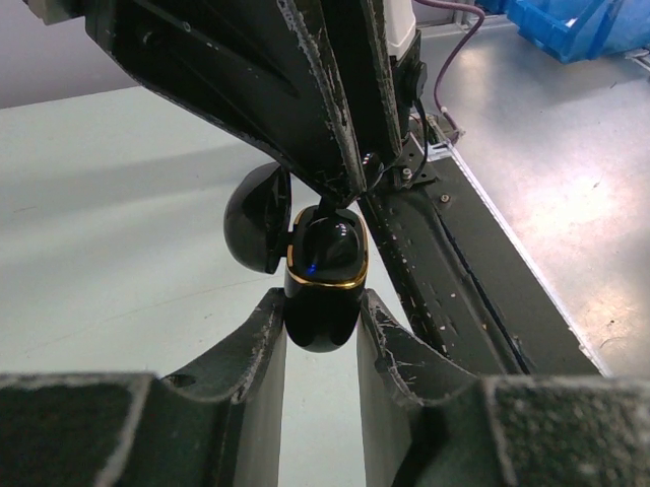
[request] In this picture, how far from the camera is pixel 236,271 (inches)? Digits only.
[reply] 18.1
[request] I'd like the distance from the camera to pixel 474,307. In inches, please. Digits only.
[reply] 16.4
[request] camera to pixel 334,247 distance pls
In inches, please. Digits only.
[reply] 4.8
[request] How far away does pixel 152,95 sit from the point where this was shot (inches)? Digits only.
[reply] 26.8
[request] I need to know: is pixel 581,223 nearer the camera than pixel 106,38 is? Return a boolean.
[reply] False
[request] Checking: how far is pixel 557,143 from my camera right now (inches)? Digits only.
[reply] 22.3
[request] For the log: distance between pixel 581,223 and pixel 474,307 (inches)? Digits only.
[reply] 6.9
